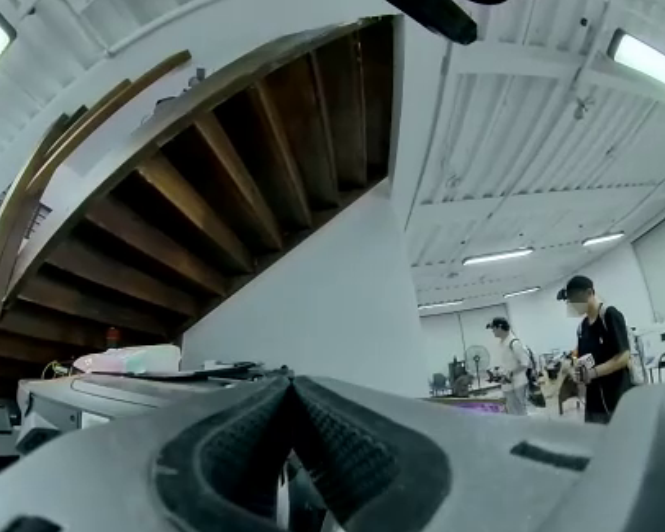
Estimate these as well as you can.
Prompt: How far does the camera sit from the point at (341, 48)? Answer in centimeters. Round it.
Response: Approximately 93 centimeters.

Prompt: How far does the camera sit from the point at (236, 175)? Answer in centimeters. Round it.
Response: Approximately 106 centimeters.

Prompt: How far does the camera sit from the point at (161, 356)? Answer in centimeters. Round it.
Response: Approximately 54 centimeters.

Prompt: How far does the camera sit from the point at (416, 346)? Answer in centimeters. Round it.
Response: Approximately 167 centimeters.

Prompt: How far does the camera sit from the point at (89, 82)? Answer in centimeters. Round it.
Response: Approximately 69 centimeters.

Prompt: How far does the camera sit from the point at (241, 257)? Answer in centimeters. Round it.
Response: Approximately 158 centimeters.

